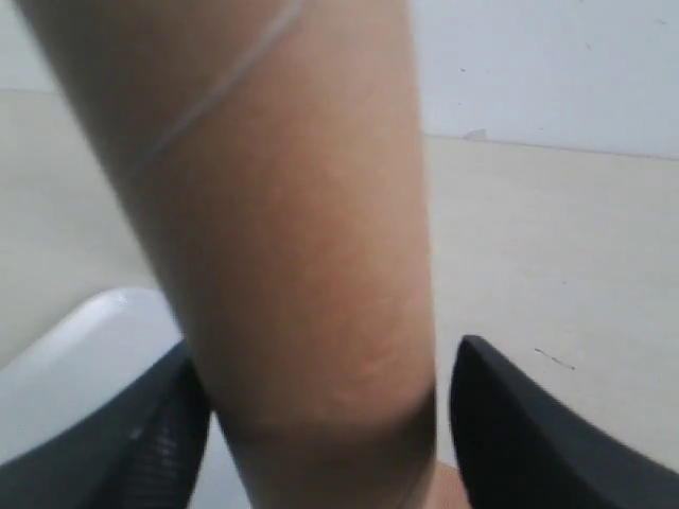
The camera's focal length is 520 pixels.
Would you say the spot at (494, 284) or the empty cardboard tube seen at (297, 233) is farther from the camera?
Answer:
spot at (494, 284)
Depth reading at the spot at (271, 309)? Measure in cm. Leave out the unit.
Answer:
8
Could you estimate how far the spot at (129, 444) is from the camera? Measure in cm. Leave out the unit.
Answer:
7
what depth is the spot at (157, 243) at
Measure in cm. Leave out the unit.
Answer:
8
